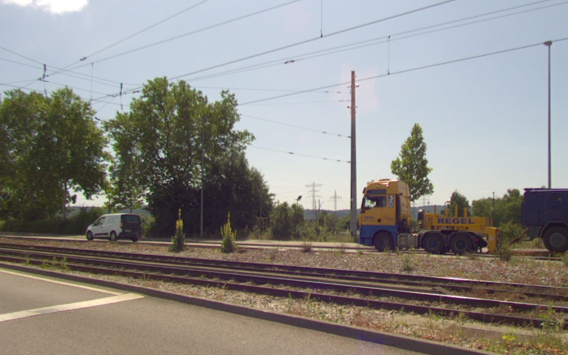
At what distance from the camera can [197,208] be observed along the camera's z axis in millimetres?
43598

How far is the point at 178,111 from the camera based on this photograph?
42.2 metres

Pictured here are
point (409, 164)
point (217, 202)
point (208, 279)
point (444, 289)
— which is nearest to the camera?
point (444, 289)

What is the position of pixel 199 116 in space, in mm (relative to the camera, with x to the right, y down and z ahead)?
(-7130, -4977, 41707)

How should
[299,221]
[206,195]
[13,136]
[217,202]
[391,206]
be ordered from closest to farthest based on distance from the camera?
[391,206]
[299,221]
[217,202]
[206,195]
[13,136]

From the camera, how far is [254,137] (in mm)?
47499

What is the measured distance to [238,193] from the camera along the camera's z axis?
138ft

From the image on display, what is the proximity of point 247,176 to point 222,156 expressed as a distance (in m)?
5.98

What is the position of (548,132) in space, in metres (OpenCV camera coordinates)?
(15.91, -2.63, 28.56)

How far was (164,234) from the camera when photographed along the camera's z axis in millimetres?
44623

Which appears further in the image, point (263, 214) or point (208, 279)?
point (263, 214)

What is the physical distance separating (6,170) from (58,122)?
9500 mm

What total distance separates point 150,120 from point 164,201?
722 centimetres

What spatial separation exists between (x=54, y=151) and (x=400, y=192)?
43969 mm

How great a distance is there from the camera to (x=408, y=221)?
2452 cm

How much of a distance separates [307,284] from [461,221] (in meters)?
14.4

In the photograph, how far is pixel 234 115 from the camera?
1883 inches

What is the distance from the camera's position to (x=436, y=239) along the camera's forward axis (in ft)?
78.9

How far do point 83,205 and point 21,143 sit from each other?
9501 mm

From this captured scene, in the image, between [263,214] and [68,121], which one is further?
[68,121]

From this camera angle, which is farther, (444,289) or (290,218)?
(290,218)

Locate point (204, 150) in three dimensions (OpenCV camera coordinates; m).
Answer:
(-7.70, -2.55, 47.74)

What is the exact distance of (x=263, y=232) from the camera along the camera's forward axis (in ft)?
151
